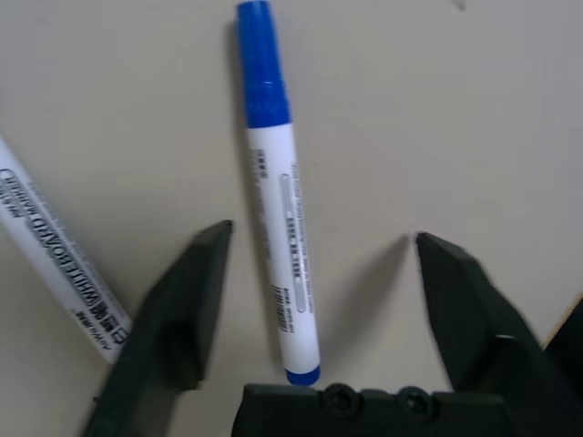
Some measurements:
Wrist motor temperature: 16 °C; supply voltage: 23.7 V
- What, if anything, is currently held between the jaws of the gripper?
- Nothing is being held
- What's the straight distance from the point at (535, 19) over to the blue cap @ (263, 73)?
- 8.7 centimetres.
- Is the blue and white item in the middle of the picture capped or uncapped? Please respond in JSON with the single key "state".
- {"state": "capped"}
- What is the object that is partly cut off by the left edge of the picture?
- It is a white whiteboard marker with dark printing on it.
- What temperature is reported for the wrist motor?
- The wrist motor temperature is reported as 16 °C.
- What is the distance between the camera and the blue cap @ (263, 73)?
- 10.8 centimetres.
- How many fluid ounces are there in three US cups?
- 24 US fluid ounces
